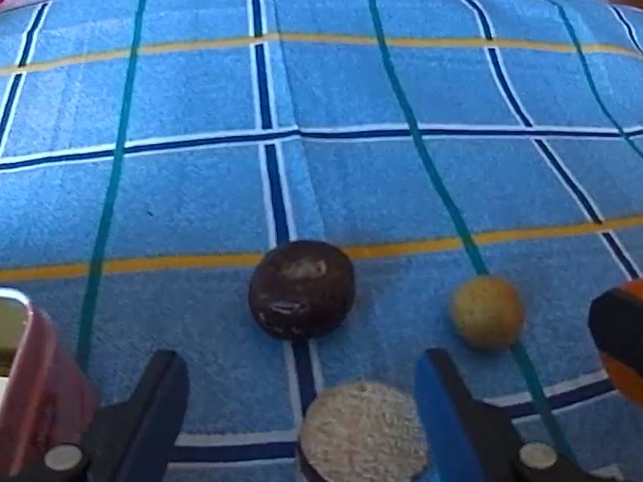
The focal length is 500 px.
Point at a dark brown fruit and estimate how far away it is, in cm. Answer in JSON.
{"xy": [302, 290], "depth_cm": 15.9}
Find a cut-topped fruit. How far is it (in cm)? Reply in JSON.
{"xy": [364, 452], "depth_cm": 11.1}
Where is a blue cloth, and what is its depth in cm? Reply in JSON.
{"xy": [193, 102], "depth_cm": 26.0}
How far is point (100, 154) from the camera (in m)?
0.239
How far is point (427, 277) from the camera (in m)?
0.190
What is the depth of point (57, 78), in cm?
26.6
